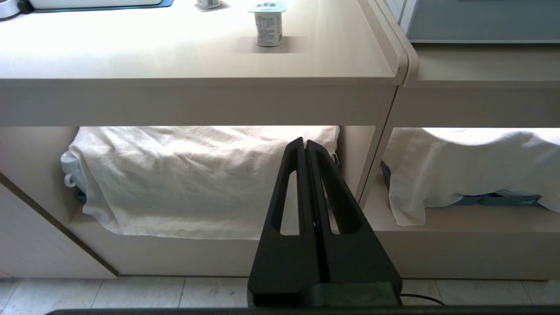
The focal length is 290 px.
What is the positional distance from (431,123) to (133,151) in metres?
0.730

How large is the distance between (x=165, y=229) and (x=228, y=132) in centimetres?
33.2

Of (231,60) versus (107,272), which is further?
(107,272)

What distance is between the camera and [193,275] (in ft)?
3.567

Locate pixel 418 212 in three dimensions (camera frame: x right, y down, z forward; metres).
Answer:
(0.392, 0.151, 0.810)

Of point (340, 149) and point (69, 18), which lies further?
point (340, 149)

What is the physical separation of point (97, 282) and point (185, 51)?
3.490 ft

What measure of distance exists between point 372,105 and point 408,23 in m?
0.141

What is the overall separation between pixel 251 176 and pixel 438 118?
1.511 ft

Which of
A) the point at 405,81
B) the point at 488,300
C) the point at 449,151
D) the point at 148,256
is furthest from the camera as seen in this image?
the point at 488,300

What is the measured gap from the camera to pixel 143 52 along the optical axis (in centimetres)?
49.3

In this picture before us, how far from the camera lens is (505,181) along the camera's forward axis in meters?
0.764

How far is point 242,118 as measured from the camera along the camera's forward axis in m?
0.495

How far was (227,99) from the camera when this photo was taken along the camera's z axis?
1.526ft

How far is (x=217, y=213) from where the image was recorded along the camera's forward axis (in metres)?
0.816

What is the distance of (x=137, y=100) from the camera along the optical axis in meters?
0.468

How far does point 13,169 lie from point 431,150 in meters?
1.017

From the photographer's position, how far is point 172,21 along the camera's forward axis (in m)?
0.583

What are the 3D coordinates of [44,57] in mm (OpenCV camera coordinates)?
(-408, -177, 486)

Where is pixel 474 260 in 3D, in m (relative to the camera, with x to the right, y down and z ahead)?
(0.653, 0.340, 0.952)

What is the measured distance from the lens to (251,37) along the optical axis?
527 millimetres

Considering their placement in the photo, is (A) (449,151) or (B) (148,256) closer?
(A) (449,151)

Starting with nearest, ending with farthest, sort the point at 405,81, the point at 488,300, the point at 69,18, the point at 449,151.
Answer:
1. the point at 405,81
2. the point at 69,18
3. the point at 449,151
4. the point at 488,300
